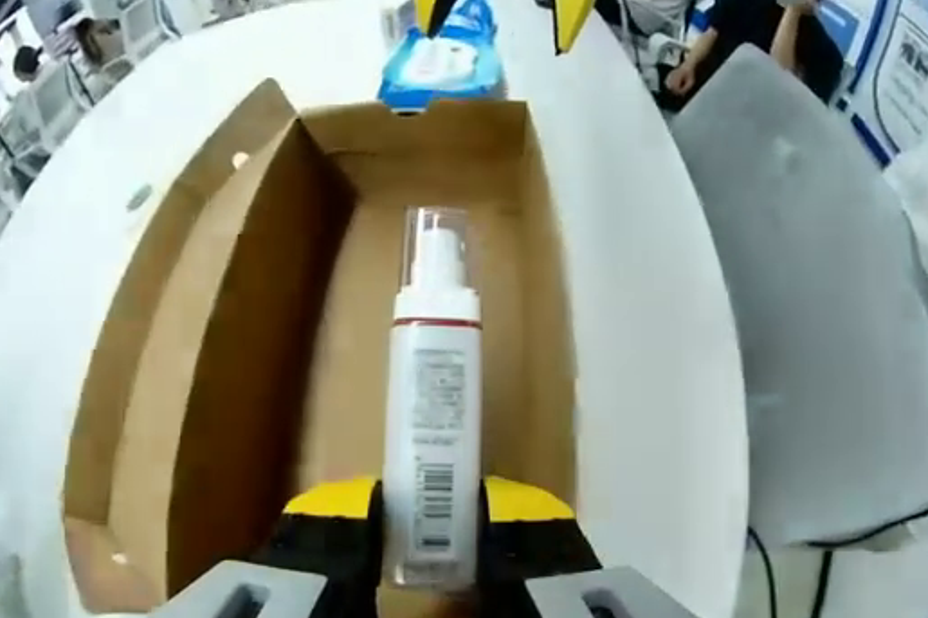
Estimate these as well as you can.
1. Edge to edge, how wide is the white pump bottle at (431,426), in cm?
It measures about 2.7 cm.
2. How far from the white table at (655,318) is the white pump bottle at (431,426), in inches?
My estimate is 8.2 in.
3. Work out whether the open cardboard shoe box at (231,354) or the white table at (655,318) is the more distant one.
The white table sits farther back.
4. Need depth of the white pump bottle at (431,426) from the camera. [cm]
Roughly 10.3 cm from the viewpoint.
